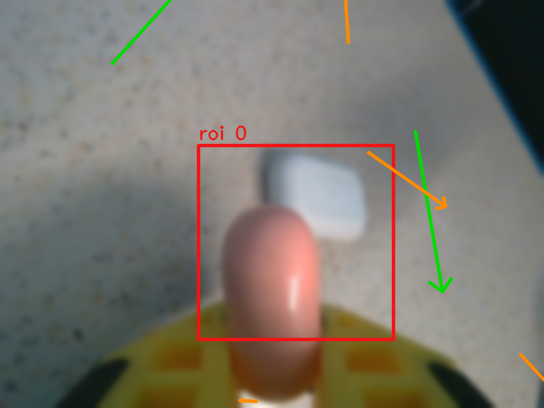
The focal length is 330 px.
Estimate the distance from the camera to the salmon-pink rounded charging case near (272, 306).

approx. 0.063 m

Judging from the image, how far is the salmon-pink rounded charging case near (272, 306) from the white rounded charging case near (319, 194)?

approx. 0.104 m

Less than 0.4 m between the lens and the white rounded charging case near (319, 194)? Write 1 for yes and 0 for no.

1

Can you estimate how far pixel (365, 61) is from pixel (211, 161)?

approx. 0.185 m

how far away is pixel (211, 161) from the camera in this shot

approx. 0.158 m

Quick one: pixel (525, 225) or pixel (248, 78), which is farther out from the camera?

pixel (525, 225)

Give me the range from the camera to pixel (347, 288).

approx. 0.182 m

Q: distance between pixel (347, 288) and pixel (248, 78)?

approx. 0.131 m

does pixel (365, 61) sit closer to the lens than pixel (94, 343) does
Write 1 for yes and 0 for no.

0

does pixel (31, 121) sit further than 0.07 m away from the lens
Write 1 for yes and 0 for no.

1

